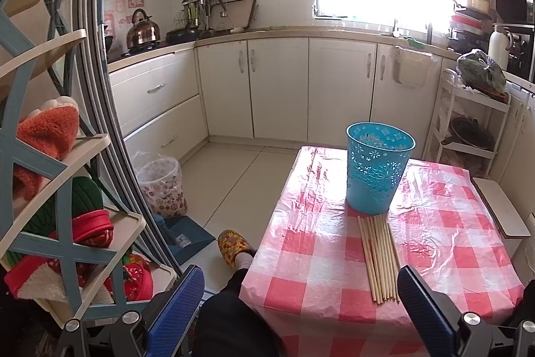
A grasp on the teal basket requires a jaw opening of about eleven centimetres.
